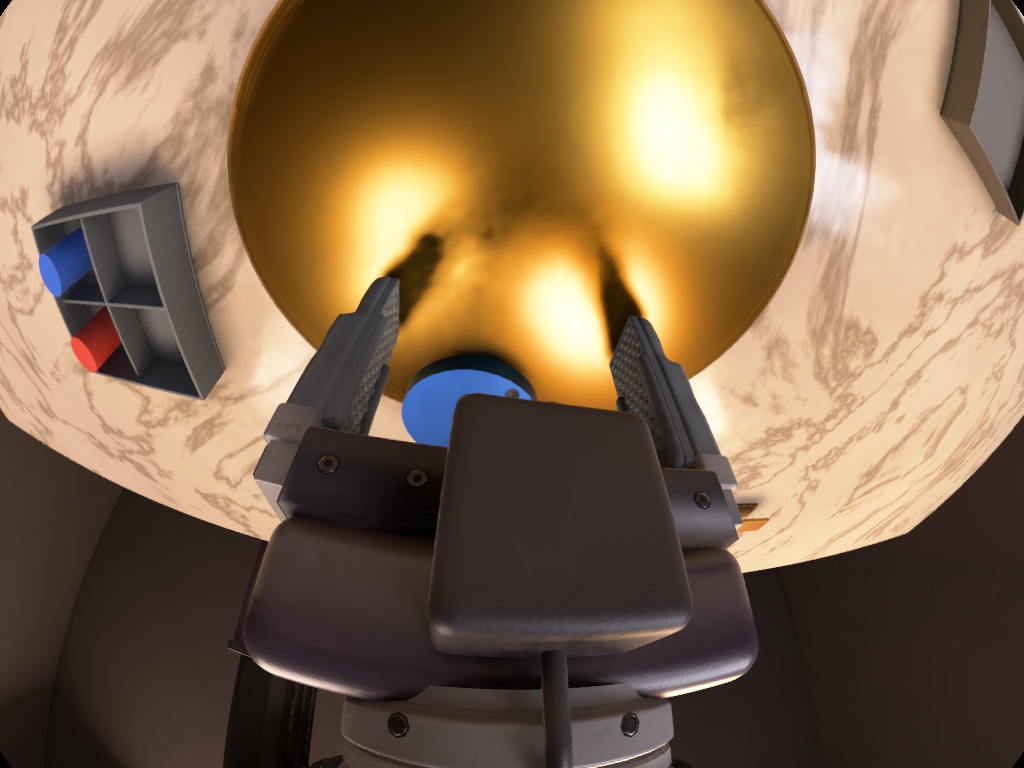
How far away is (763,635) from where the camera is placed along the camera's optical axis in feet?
5.430

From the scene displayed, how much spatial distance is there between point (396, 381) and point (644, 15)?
184 millimetres

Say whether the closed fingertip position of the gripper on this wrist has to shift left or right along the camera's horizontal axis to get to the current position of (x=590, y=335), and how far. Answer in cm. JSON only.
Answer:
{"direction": "right", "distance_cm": 3.4}

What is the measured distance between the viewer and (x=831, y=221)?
13.6 centimetres

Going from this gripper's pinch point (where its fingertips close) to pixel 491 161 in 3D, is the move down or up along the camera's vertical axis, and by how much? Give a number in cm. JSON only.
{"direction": "up", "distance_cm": 4.9}

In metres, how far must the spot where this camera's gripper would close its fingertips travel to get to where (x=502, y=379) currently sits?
0.025

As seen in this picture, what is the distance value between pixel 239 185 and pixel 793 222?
0.226 meters

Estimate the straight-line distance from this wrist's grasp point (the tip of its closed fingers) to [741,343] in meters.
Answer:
0.138

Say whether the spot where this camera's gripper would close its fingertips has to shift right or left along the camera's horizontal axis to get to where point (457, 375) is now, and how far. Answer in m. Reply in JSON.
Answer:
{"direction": "left", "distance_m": 0.024}

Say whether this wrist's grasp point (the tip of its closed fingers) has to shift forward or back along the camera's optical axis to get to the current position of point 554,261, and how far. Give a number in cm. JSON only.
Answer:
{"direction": "back", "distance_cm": 1.9}

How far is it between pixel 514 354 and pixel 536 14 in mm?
135

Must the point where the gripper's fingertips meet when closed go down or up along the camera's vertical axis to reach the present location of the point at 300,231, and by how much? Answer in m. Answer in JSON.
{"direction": "up", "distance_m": 0.035}

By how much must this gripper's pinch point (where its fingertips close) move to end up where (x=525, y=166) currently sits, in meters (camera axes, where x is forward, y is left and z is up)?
(-0.043, -0.005, 0.048)

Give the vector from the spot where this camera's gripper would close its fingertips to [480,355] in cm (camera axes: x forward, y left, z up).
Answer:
(1.2, 1.4, -1.3)

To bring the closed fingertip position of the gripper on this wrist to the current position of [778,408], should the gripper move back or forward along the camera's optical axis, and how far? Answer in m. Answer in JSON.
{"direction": "forward", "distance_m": 0.073}

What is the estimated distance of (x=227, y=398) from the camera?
22.7 cm

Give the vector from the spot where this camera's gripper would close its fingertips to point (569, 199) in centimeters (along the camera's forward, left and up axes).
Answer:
(-3.5, -2.0, 3.9)

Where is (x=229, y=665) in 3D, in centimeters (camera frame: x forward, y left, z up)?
(110.2, 135.9, -135.4)

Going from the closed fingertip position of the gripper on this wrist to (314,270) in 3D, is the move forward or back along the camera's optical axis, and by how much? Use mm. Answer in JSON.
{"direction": "back", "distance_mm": 18}

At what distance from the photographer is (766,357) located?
0.652 ft
